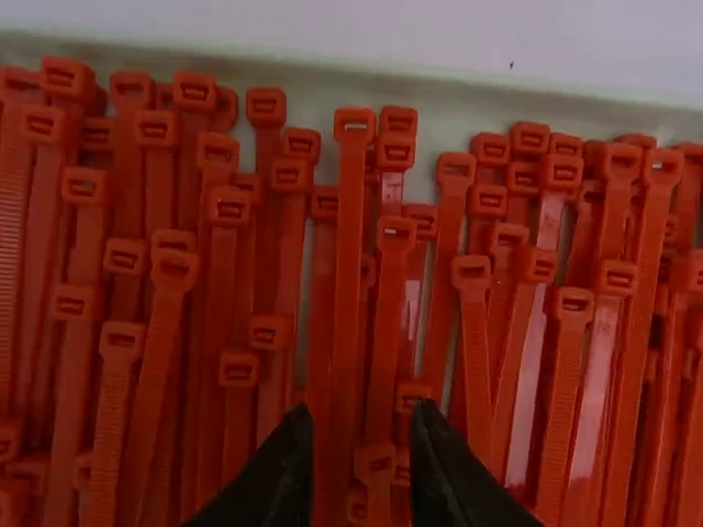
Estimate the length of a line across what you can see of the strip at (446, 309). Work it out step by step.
Actual span ≈ 6.2 cm
Endpoints: (441, 400), (457, 152)
Span in the image = √((457 − 441)² + (400 − 152)²) = 249 px
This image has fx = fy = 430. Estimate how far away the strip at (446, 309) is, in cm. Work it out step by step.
Distance = focal length × actual span / span in the image = 430 × 6.2 / 249 = 10.7 cm
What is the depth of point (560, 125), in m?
0.111
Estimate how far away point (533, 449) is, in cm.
10.8
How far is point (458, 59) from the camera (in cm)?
11.5
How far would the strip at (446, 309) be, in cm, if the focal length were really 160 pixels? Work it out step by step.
Distance = focal length × actual span / span in the image = 160 × 6.2 / 249 = 4.0 cm
